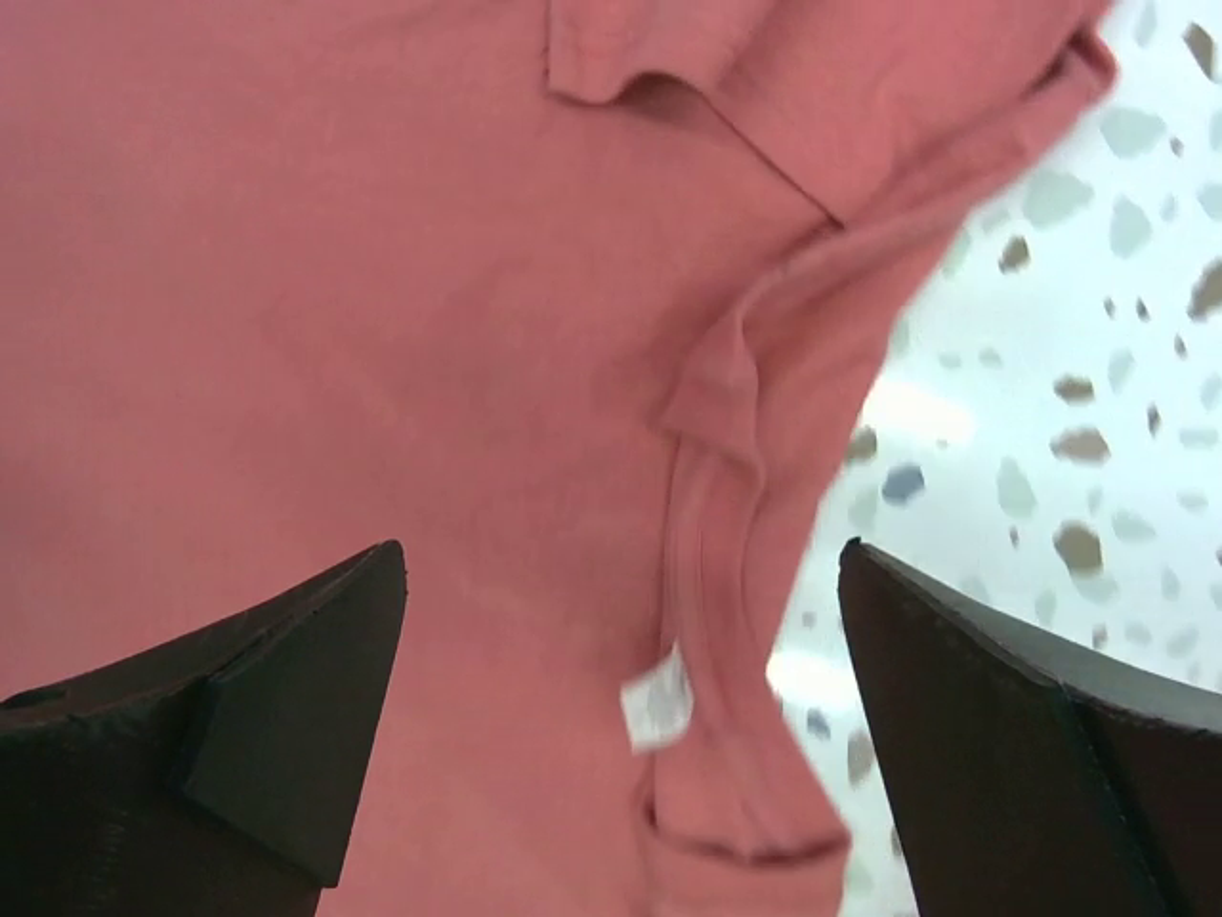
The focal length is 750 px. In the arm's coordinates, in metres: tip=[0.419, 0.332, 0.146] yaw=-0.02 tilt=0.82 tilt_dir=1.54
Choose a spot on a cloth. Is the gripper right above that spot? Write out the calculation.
Cloth: pixel (516, 287)
Where the gripper would land: (621, 500)
Gap right in the image ≈ -0.035 m
Gap up in the image ≈ 0.073 m
Image right, in the arm's axes = (cos(yaw), sin(yaw)) = (cos(-0.02), sin(-0.02)) = (1.000, -0.020)
Image up, in the arm's axes = (-sin(yaw), cos(yaw)) = (0.020, 1.000)
Move = gap right × image right + gap up × image up = -0.035 × (1.000, -0.020) + 0.073 × (0.020, 1.000) = (-0.034, 0.074) m
Goal = tip + move = (0.419, 0.332) + (-0.034, 0.074) = (0.385, 0.406) m
Length of the move = √((-0.034)² + 0.074²) = 0.081 m
Lined up (within 0.02 m)? 0.081 ≥ 0.02, so no
